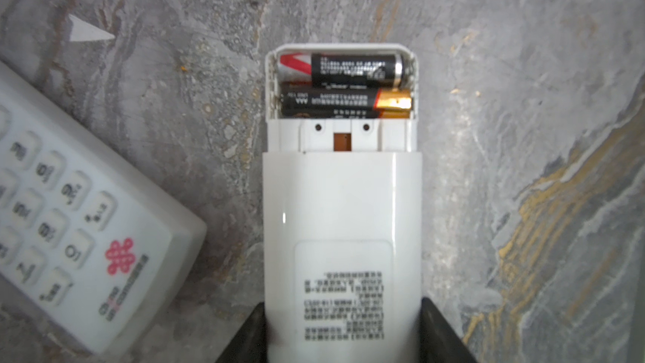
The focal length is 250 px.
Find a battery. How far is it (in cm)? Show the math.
Position in the image: (323, 69)
Edge pixels: (277, 70), (409, 71)
Size in pixels = sqrt((409 - 277)**2 + (71 - 70)**2) = 132 px
True size ~ 4.5 cm
Distance from the camera = focal length * true size / size in pixels = 250 * 4.5 / 132 = 8.5 cm
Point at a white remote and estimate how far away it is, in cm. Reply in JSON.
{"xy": [94, 242], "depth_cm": 8.0}
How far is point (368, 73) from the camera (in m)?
0.086
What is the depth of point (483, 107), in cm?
9.5
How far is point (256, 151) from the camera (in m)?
0.099
